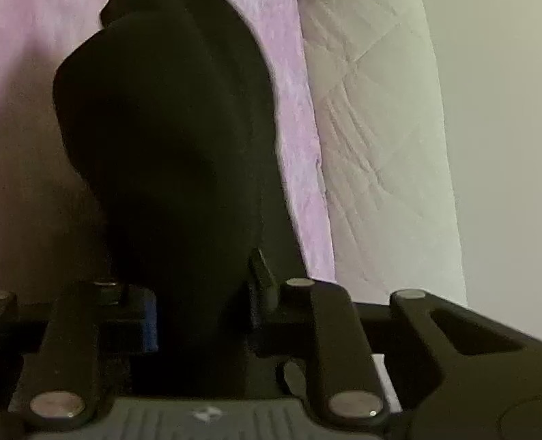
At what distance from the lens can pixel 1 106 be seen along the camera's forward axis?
138 mm

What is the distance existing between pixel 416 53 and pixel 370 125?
195 mm

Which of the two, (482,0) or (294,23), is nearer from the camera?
(294,23)

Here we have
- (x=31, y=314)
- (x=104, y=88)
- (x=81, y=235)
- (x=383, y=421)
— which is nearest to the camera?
(x=383, y=421)

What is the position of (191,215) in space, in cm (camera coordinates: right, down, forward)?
(-1.9, -0.1, 11.8)

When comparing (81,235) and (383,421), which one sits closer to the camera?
(383,421)

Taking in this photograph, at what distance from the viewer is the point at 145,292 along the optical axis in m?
0.105

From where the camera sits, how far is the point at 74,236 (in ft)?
0.569

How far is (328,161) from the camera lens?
0.905 m

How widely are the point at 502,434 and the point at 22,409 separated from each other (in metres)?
0.064

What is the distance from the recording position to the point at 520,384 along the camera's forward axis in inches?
2.64

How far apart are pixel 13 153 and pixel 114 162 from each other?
0.053 meters

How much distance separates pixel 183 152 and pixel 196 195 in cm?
1.1

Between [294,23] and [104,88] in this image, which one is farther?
[294,23]

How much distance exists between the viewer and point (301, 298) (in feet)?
0.361

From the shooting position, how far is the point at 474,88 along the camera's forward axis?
3.425 ft

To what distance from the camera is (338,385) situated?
0.235 ft

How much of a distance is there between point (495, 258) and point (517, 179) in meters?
0.179

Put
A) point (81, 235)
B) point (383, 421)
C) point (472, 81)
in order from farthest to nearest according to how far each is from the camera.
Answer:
point (472, 81) > point (81, 235) > point (383, 421)

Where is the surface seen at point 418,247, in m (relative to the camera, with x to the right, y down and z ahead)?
(0.270, 0.056, 0.898)

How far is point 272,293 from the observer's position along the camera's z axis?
0.371 feet

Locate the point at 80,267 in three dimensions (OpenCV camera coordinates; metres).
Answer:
(-0.068, 0.019, 0.175)
